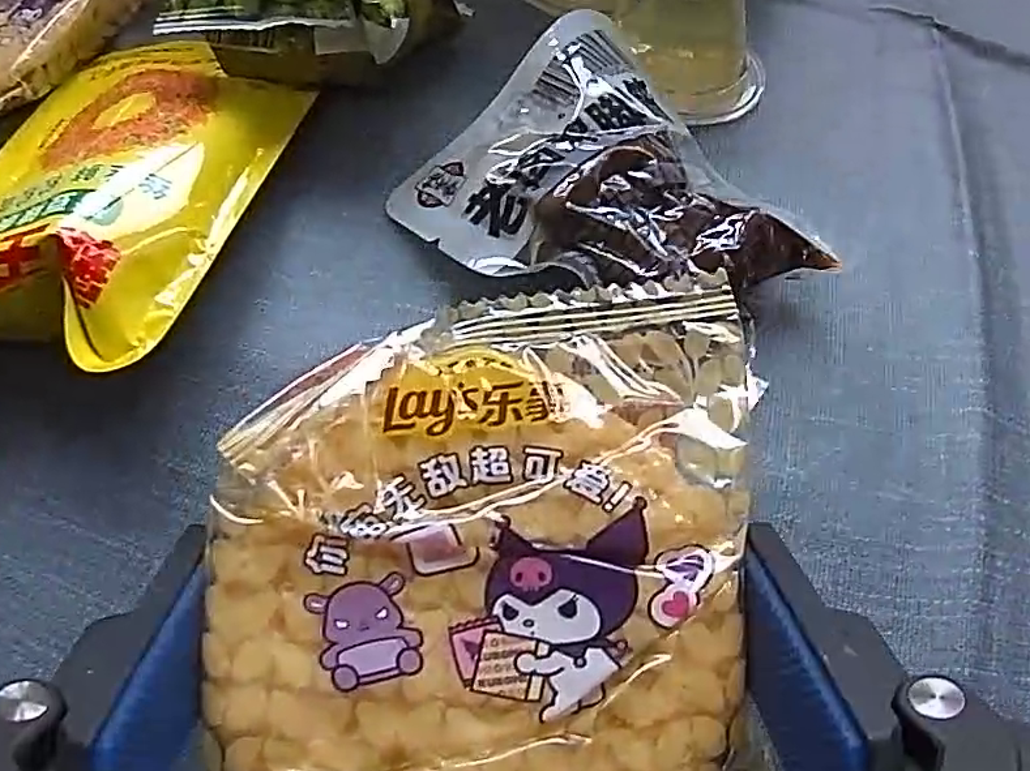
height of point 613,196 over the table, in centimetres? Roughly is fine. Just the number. 2
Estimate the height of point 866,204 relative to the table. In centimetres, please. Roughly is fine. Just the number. 0
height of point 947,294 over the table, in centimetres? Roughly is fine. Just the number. 0
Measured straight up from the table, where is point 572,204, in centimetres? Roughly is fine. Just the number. 2
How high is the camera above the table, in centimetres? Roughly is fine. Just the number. 13
